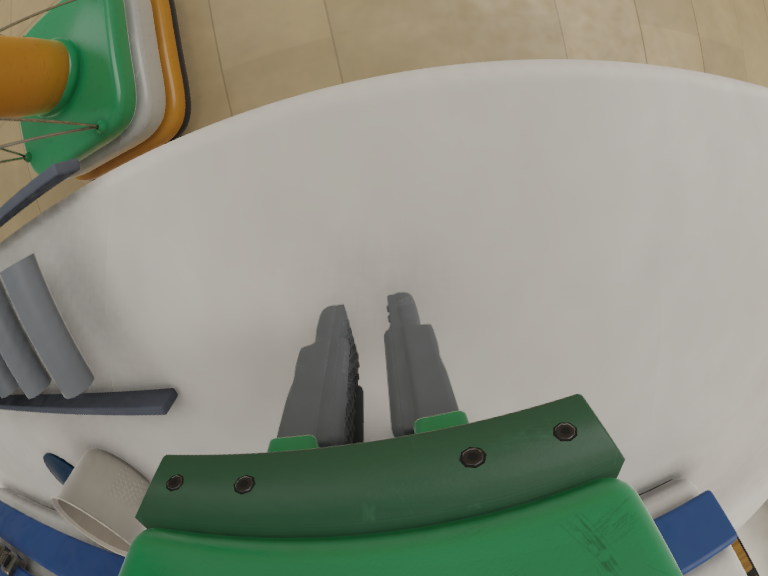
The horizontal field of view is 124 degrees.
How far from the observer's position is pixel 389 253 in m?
0.17

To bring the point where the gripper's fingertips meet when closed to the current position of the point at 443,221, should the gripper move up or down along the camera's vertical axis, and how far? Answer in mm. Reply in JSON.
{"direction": "up", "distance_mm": 49}

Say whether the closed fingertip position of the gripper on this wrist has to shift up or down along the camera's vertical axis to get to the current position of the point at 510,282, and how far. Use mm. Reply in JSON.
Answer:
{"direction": "up", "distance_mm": 20}

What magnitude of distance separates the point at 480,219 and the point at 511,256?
0.03 metres

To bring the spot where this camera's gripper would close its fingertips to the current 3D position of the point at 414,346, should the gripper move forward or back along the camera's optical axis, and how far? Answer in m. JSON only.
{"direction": "back", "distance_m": 0.046}

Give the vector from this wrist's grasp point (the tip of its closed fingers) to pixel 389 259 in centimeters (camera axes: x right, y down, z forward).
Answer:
(0.8, -3.1, 2.2)

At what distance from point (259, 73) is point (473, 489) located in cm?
95.7

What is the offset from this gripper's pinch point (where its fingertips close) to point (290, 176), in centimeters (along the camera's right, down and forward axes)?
(-3.9, -6.9, 0.3)

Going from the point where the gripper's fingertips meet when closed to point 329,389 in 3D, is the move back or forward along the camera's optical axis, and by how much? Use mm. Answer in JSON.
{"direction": "back", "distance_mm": 56}

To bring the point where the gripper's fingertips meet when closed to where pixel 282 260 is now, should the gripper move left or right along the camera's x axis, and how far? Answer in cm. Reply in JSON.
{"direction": "left", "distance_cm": 4.6}

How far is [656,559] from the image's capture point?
28mm

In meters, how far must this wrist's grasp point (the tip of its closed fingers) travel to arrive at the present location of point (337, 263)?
0.04

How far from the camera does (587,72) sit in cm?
13.3

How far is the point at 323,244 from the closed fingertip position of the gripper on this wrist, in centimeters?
4.9

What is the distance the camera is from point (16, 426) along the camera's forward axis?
26.1cm

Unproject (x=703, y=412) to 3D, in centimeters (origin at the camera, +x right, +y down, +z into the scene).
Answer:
(33.1, 12.9, 24.4)

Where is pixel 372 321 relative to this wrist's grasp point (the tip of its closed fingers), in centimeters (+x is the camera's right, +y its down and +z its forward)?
(-0.1, 0.1, 3.6)

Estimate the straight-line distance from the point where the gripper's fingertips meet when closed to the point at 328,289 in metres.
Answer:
0.04

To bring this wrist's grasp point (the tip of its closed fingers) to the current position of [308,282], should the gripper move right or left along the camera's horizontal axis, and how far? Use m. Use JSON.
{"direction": "left", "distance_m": 0.034}

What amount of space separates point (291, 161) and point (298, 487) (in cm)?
13.8
